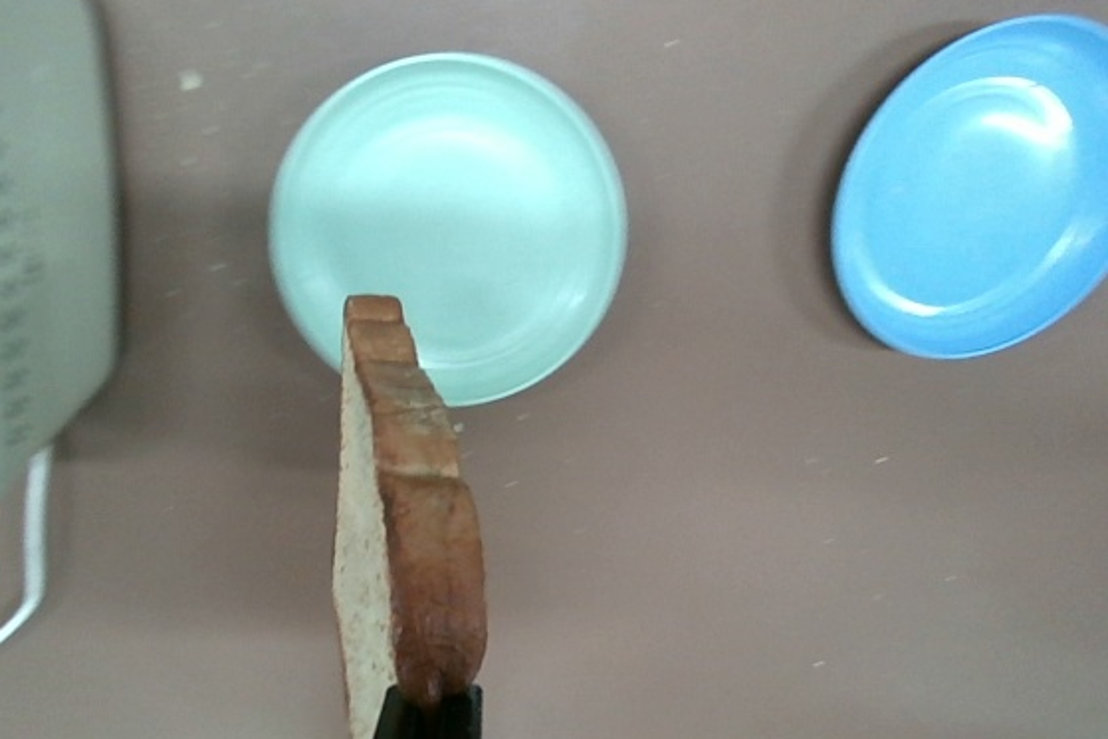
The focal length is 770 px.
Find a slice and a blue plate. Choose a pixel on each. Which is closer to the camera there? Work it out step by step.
Slice: pixel (409, 543), depth ≈ 14.7 cm
Blue plate: pixel (970, 236), depth ≈ 48.1 cm
Comparison: 14.7 < 48.1
Answer: slice
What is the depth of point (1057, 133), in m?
0.457
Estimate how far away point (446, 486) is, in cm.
15.5
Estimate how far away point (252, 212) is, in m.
0.442
